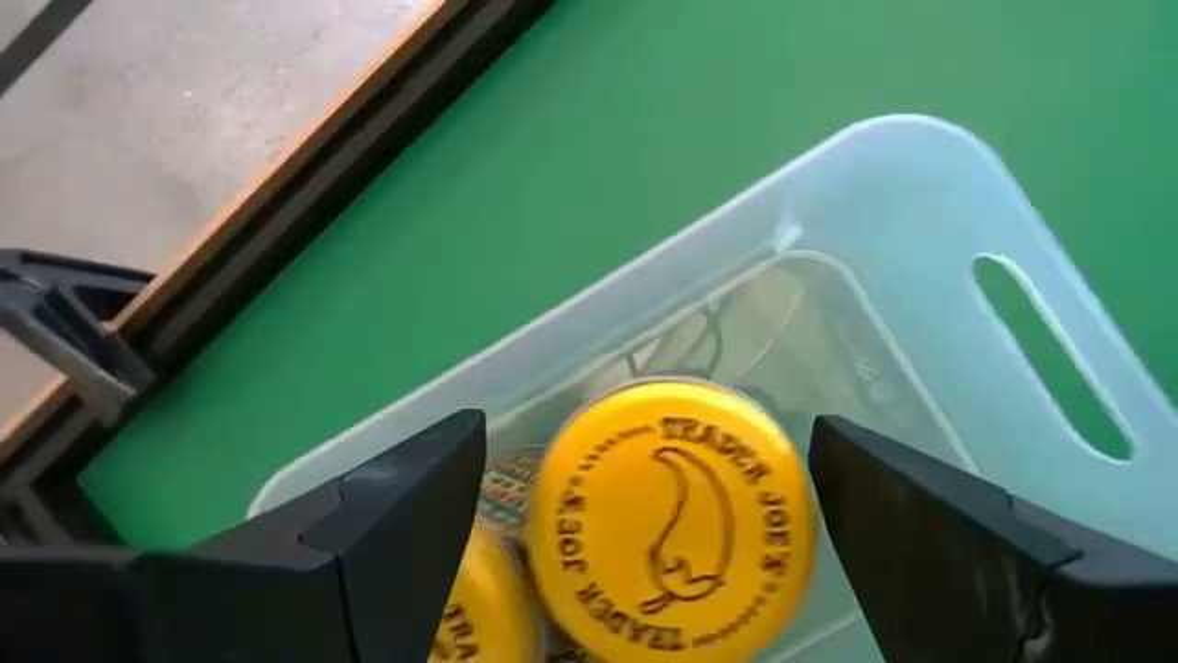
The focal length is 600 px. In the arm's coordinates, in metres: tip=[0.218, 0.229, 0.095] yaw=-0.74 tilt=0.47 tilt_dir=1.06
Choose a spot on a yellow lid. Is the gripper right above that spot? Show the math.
Yellow lid: pixel (672, 520)
Going straight down, the gripper lands at: (649, 441)
Offset right in the image ~ 0.004 m
Offset up in the image ~ -0.011 m
Image right, in the arm's axes = (cos(yaw), sin(yaw)) = (cos(-0.74), sin(-0.74)) = (0.738, -0.674)
Image up, in the arm's axes = (-sin(yaw), cos(yaw)) = (0.674, 0.738)
Move = offset right * image right + offset up * image up = 0.004 * (0.738, -0.674) + (-0.011) * (0.674, 0.738) = (-0.004, -0.011) m
Goal = tip + move = (0.218, 0.229) + (-0.004, -0.011) = (0.214, 0.218) m
Distance to move = sqrt((-0.004)**2 + (-0.011)**2) = 0.012 m
Lined up (within 0.02 m)? 0.012 < 0.02, so yes
